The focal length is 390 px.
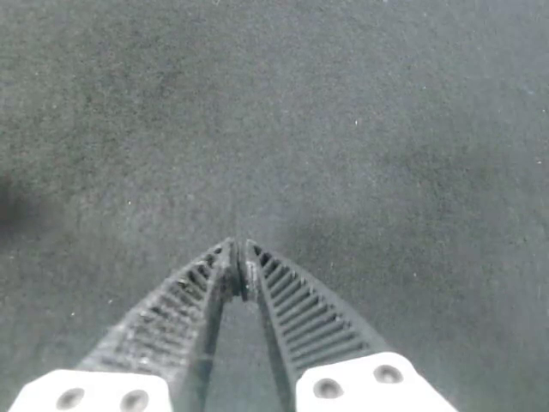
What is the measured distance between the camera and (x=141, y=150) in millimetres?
184

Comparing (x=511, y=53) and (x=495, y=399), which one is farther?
(x=511, y=53)

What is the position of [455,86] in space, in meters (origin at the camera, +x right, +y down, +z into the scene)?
(0.102, -0.062, 0.214)

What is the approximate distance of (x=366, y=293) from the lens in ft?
0.574

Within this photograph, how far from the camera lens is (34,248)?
0.166m

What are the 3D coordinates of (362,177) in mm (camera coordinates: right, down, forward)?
(46, -12, 191)

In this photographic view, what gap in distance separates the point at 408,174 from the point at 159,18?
0.153 m

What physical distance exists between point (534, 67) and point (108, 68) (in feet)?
0.771

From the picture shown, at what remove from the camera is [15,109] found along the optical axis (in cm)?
18.4

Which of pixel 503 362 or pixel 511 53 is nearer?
pixel 503 362

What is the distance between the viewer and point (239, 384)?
15.9 cm

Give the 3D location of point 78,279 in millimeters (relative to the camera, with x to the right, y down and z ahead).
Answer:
(-80, 33, 164)

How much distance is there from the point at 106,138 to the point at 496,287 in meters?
0.195

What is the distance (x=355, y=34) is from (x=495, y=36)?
8.5 centimetres

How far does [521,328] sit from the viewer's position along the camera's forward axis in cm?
17.7

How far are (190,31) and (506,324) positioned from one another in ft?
0.691

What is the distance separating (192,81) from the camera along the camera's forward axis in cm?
19.8

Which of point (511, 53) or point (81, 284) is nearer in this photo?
point (81, 284)

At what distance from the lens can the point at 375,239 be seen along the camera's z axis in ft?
0.599

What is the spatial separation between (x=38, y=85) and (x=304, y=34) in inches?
5.43

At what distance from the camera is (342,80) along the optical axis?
0.680 feet
